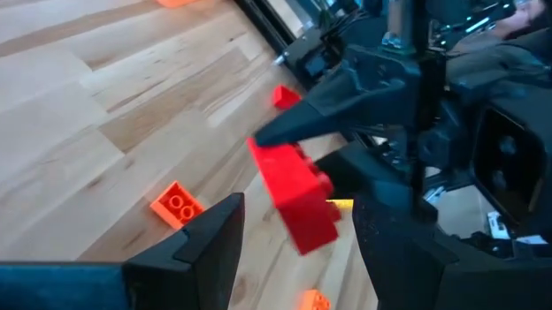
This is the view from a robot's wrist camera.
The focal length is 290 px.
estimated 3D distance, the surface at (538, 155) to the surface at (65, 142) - 346 mm.
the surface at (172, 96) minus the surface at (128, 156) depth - 66 mm.
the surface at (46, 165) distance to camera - 256 mm.
